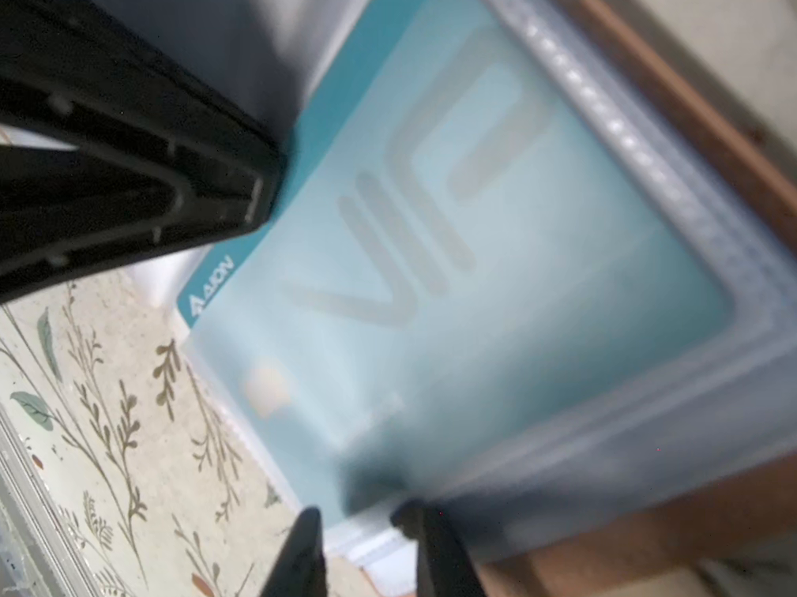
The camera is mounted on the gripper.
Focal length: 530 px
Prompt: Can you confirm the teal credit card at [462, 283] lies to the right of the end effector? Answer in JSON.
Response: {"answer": true}

